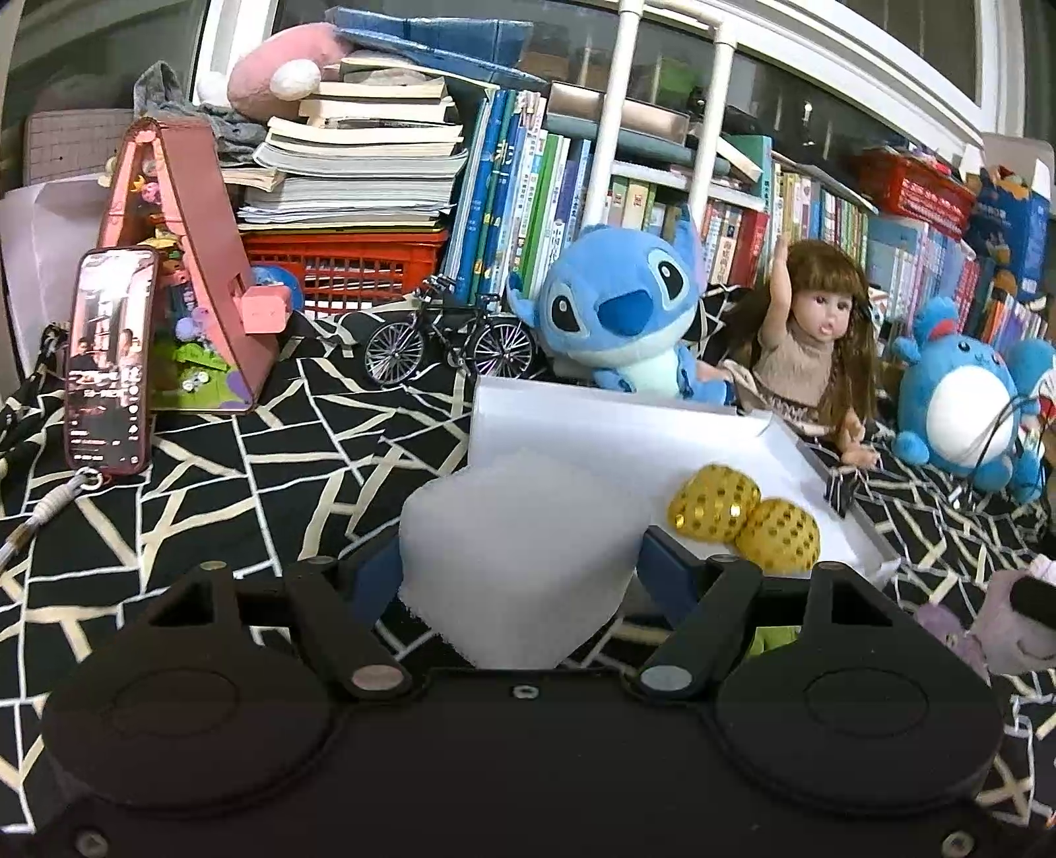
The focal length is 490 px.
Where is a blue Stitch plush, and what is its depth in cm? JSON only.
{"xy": [614, 305], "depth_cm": 39.8}
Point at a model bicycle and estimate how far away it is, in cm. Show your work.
Position in the image: (500, 346)
Endpoints: (443, 277), (450, 365)
Apparent span = √((450 - 443)² + (365 - 277)²) = 88 px
True span ≈ 8.9 cm
Depth = focal length · true span / apparent span = 490 · 8.9 / 88 = 49.6 cm
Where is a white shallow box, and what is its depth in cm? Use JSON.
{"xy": [647, 445], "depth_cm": 42.1}
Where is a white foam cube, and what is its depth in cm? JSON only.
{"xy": [519, 552], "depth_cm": 11.9}
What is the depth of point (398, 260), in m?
0.45
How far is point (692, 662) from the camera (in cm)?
6.0
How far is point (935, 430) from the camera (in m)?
0.47
